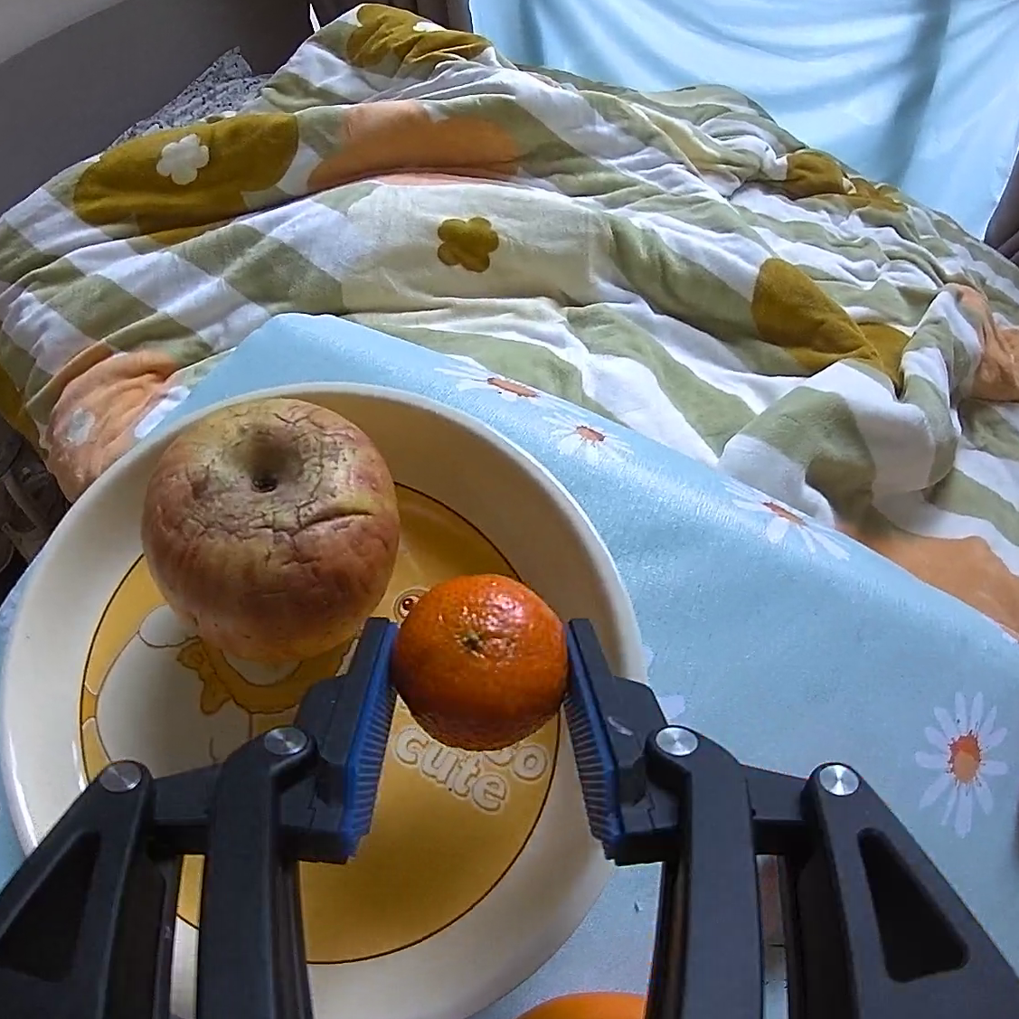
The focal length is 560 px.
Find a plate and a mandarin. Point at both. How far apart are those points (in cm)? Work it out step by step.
Plate: pixel (475, 873), depth ≈ 12.5 cm
Mandarin: pixel (480, 653), depth ≈ 10.0 cm
Gap across the image ≈ 7.2 cm
Depth gap = 12.5 − 10.0 = 2.5 cm
Total distance = √(gap across the image² + depth gap²) = √(7.2² + 2.5²) = 7.6 cm
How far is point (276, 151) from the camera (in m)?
0.584
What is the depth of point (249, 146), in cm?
57.8
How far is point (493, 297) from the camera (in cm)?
54.1
